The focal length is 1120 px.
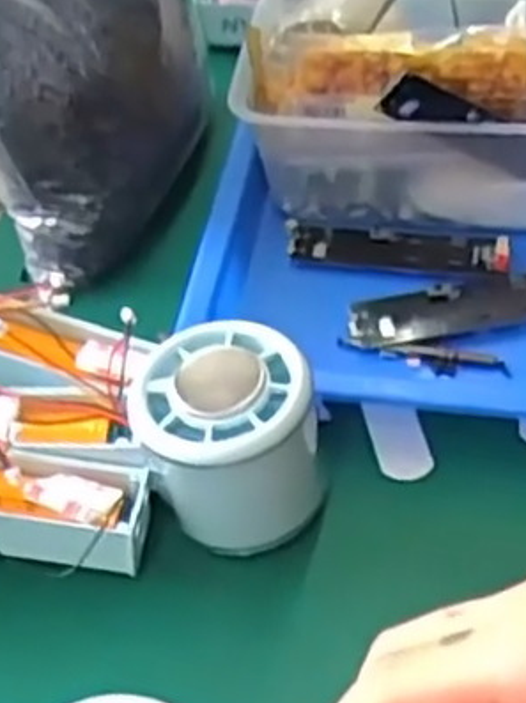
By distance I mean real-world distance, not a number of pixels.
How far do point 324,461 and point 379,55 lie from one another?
0.521 ft

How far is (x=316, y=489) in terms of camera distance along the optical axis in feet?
1.280

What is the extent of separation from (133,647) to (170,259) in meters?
0.195

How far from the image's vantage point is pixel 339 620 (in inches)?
14.81

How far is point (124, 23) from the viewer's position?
0.442 m

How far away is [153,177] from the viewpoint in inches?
18.44

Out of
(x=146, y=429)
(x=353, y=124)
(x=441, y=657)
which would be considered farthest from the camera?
(x=353, y=124)

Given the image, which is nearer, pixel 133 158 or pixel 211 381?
pixel 211 381

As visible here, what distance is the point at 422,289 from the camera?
17.57 inches

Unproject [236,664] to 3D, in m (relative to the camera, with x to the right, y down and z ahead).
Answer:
(-0.008, 0.100, 0.363)

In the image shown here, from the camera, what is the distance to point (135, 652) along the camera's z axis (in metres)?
0.360

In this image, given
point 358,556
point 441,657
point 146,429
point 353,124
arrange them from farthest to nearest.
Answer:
point 353,124 > point 358,556 > point 146,429 > point 441,657

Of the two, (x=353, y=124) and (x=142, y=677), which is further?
(x=353, y=124)

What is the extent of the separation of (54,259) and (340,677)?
20.9 centimetres

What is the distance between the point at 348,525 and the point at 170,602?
2.63 inches

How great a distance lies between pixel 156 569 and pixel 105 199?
0.156m

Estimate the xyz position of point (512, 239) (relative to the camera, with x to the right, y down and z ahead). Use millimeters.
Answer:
(106, -47, 471)

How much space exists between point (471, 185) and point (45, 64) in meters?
0.177

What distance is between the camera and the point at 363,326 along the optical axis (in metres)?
0.438

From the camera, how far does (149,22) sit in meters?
0.452

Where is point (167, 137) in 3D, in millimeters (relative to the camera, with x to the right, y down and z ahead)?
(-40, -90, 470)

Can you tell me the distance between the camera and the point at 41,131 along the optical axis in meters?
0.431

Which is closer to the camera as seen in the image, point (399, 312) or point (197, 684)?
point (197, 684)
